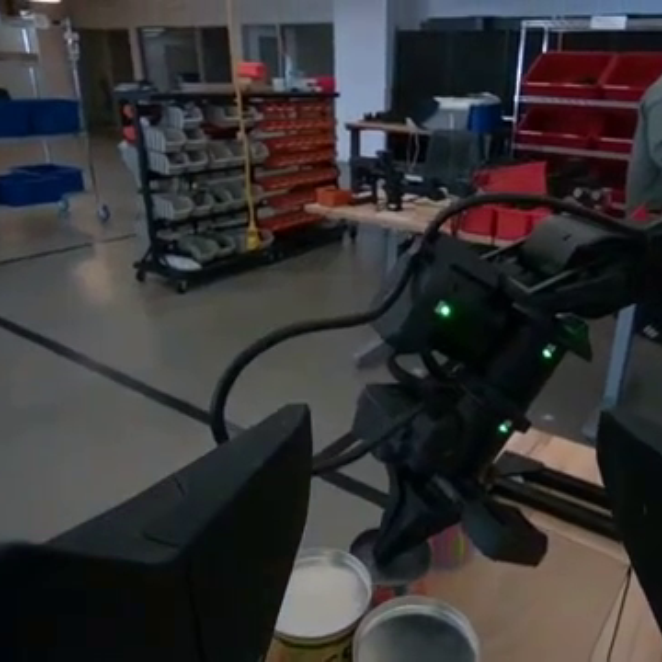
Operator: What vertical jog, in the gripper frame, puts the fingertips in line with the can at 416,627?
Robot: 0.207m down
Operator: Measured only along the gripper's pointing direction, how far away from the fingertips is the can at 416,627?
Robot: 0.156m
